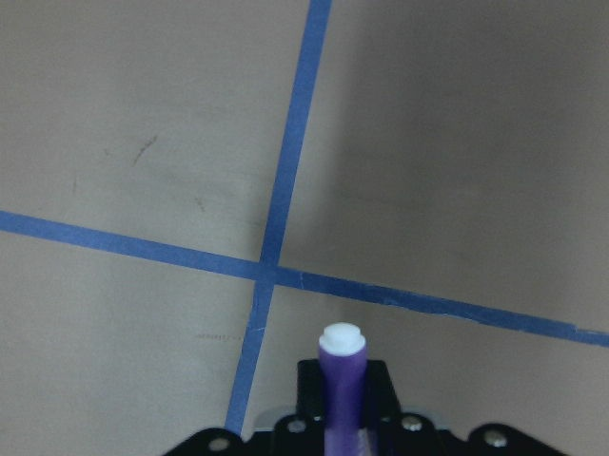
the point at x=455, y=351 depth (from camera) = 9.8 inches
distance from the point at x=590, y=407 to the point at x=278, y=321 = 7.6 inches
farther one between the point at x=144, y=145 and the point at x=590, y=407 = the point at x=590, y=407
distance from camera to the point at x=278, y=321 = 9.4 inches
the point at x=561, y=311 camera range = 9.7 inches
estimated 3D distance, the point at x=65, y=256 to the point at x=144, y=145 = 2.8 inches
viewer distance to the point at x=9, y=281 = 9.0 inches
